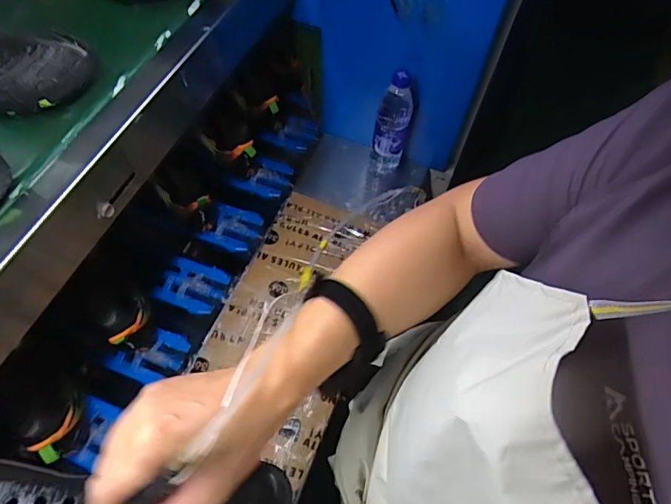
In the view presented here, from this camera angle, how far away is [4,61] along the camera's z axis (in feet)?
1.71

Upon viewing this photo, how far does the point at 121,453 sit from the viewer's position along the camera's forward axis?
0.28 meters

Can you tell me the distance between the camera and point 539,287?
9.66 inches

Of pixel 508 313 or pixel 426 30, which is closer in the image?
pixel 508 313

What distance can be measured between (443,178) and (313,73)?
388mm

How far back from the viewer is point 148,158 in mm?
963

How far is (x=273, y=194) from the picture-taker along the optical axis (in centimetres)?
102.3

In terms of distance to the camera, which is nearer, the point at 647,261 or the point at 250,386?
the point at 647,261

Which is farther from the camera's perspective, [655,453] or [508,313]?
[508,313]

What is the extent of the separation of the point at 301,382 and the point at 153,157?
0.79m

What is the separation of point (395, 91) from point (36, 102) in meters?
0.57

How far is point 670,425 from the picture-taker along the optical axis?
0.20 meters

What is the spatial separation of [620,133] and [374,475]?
0.30m

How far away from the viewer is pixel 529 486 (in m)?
0.20

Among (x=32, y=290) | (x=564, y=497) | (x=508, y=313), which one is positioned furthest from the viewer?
(x=32, y=290)

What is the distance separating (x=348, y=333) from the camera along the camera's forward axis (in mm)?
348

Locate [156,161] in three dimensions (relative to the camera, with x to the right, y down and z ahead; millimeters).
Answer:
(-378, -192, 971)

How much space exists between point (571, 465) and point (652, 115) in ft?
0.60

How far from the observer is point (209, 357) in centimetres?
76.1

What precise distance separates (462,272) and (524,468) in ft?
0.69

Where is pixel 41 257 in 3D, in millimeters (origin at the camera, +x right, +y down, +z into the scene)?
(-531, 10, 831)

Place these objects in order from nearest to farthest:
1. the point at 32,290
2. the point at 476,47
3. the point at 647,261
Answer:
the point at 647,261 < the point at 32,290 < the point at 476,47

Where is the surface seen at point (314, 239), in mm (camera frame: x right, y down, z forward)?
(-41, -25, 897)
